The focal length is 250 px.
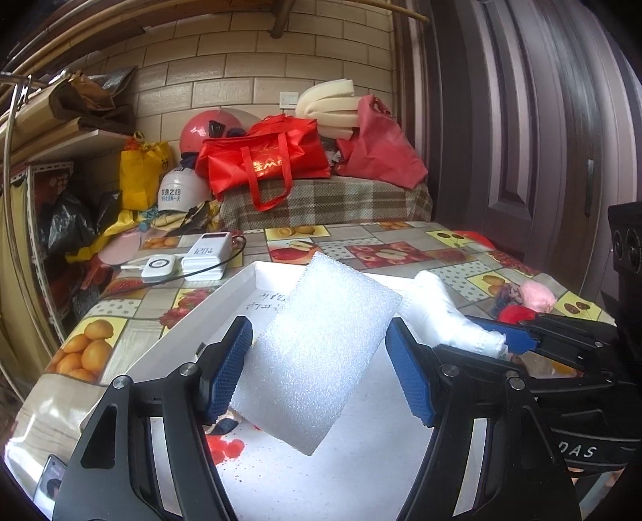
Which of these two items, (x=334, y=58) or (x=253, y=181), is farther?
(x=334, y=58)

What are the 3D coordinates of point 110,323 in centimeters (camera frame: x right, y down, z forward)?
(-26.8, 7.9, 22.9)

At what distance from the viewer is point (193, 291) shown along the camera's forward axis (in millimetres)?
338

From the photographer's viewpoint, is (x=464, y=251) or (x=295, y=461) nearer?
(x=295, y=461)

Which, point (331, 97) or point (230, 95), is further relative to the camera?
point (230, 95)

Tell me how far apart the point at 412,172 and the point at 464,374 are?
0.807 m

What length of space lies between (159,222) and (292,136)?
51.7 cm

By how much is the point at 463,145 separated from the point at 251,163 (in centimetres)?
80.9

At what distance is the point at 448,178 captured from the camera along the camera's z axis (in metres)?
0.819

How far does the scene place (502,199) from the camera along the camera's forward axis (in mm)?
709

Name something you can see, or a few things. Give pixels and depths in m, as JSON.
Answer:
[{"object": "white tray", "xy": [361, 460], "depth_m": 0.124}]

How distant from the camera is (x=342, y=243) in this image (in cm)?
55.2

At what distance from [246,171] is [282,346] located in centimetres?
65.7

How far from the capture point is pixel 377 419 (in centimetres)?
15.7

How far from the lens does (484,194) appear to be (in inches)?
31.12

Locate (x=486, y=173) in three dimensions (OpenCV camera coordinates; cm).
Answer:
(66.3, -34.8, 75.9)

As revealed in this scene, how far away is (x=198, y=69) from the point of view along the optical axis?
745mm

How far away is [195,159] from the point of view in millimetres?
709
